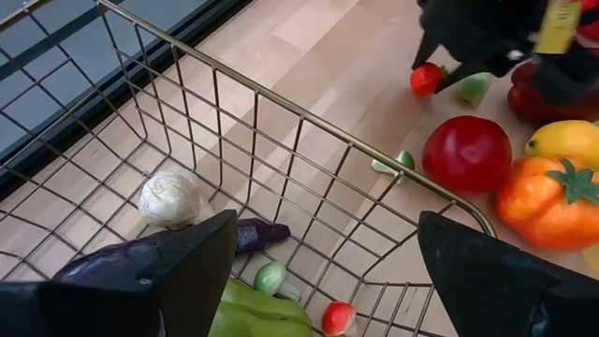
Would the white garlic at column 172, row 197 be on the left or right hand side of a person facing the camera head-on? Right.
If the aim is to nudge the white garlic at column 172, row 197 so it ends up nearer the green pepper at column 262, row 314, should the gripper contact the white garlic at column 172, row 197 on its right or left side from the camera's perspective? Left.
